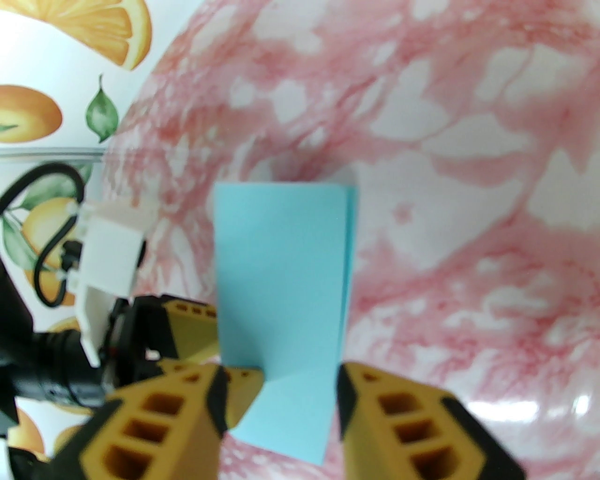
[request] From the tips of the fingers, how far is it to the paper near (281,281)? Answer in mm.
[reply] roughly 83 mm
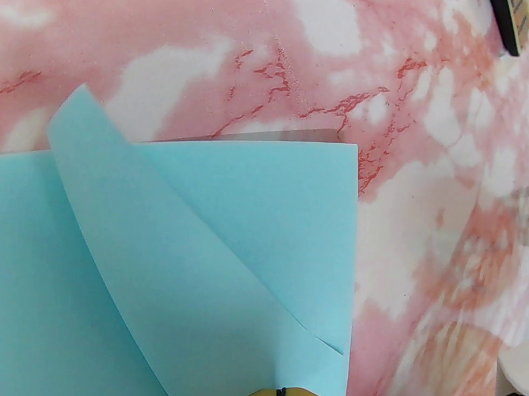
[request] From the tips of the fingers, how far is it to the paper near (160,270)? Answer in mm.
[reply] roughly 47 mm
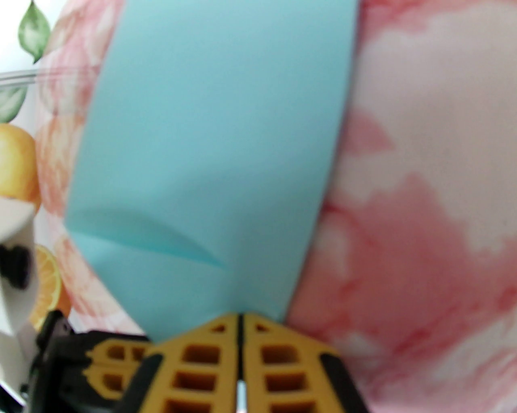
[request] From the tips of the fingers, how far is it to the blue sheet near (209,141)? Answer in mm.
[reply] roughly 68 mm
